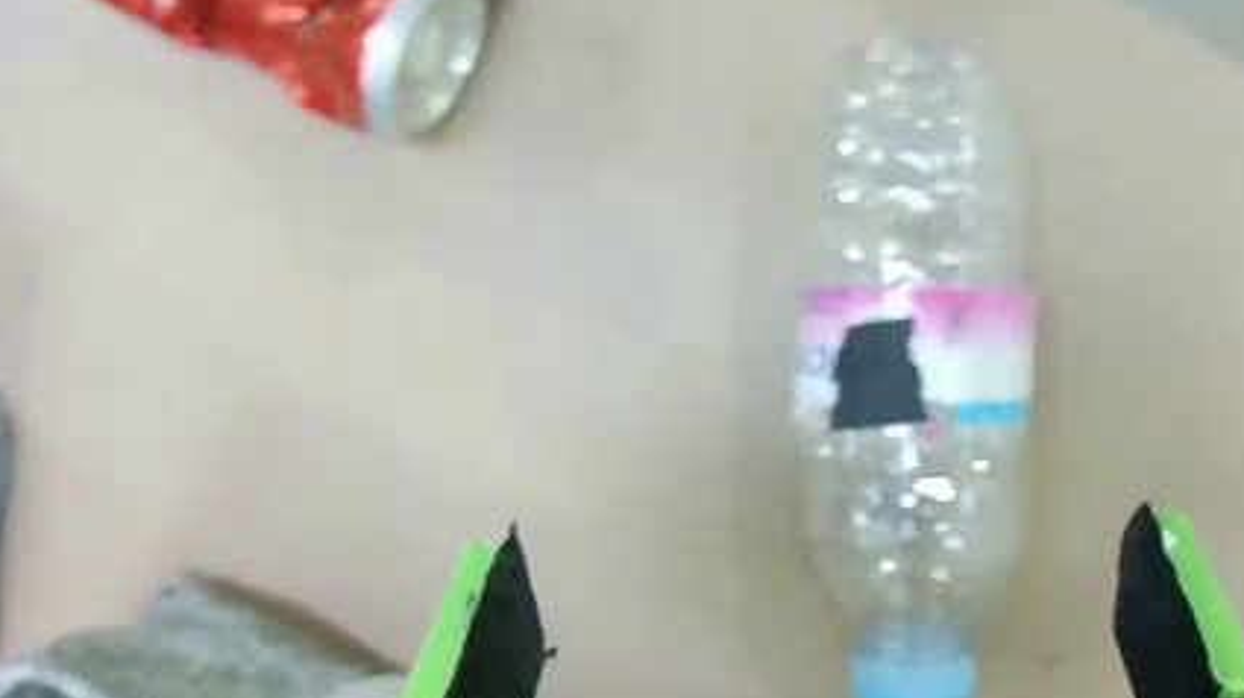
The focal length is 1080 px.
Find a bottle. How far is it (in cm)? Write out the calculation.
Position in the image: (919, 309)
Edge pixels: (799, 373), (1028, 382)
Size in pixels = √((1028 − 799)² + (382 − 373)²) = 229 px
Physical size ≈ 5.6 cm
Depth = focal length × physical size ÷ size in pixels = 1080 × 5.6 ÷ 229 = 26.4 cm
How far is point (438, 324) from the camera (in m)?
0.302
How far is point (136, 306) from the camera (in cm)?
30.8
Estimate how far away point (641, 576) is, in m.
0.296
